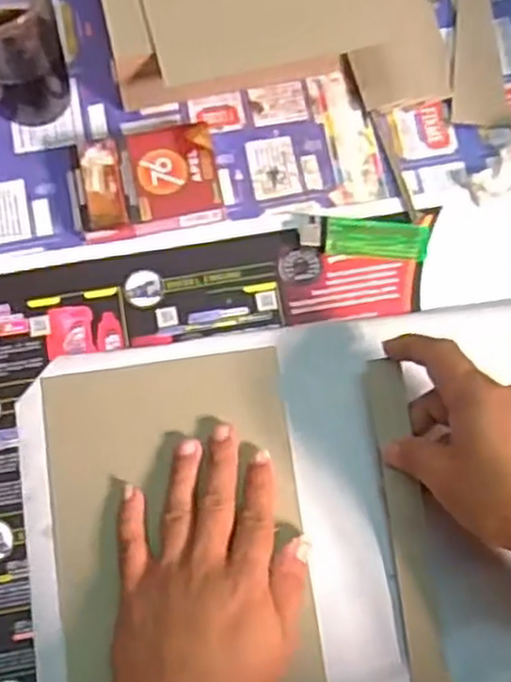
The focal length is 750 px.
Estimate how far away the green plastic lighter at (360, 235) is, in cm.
47.6
